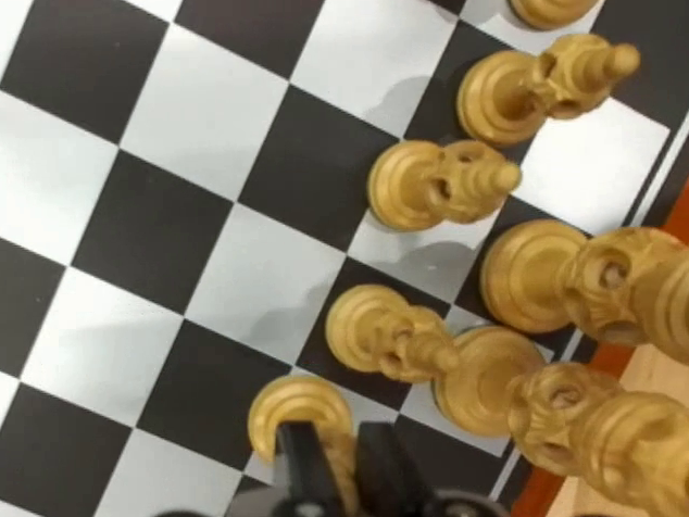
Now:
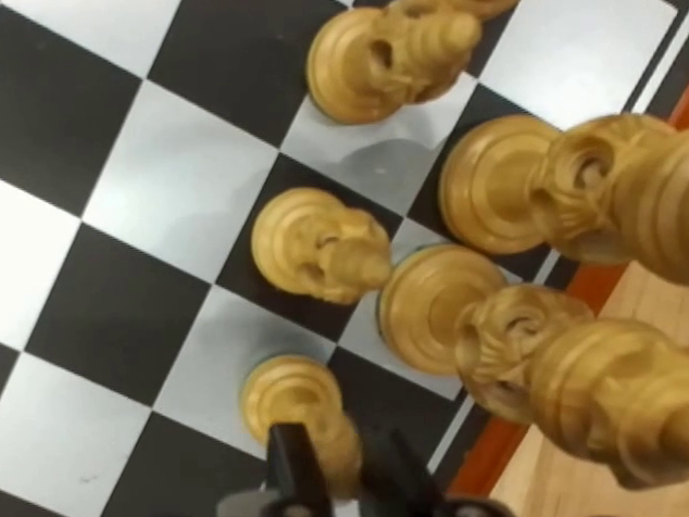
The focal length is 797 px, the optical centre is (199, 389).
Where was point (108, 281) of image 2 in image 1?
[206, 367]
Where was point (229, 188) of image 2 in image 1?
[306, 287]
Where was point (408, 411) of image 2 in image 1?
[462, 466]
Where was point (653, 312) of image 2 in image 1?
[666, 376]
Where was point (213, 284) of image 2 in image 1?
[294, 365]
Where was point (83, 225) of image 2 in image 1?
[185, 321]
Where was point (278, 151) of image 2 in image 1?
[346, 255]
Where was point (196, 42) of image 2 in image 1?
[277, 172]
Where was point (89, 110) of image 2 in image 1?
[190, 229]
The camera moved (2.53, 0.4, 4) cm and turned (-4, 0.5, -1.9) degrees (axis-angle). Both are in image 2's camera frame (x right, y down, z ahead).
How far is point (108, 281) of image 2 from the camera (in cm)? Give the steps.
Same point in image 1: (206, 367)
Lens distortion: small
Without the rotation = (206, 367) rotated by (4, -0.5, 1.9) degrees = (201, 311)
Disparity in x = 201 - 108 = 93 px
Pixels from centre = 201 - 199 = 2 px
Depth = (focal length * move right - pixels from centre * move ahead) / disparity = (797 * 2.53 - 2 * 4) / 93 = (2016.41 - 8) / 93 = 2008.41 / 93 = 21.6 cm
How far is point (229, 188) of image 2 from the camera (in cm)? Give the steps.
Same point in image 1: (306, 287)
Lens distortion: small
Without the rotation = (306, 287) rotated by (4, -0.5, 1.9) degrees = (304, 234)
Disparity in x = 304 - 229 = 75 px
Pixels from centre = 304 - 199 = 105 px
Depth = (focal length * move right - pixels from centre * move ahead) / disparity = (797 * 2.53 - 105 * 4) / 75 = (2016.41 - 420) / 75 = 1596.41 / 75 = 21.3 cm
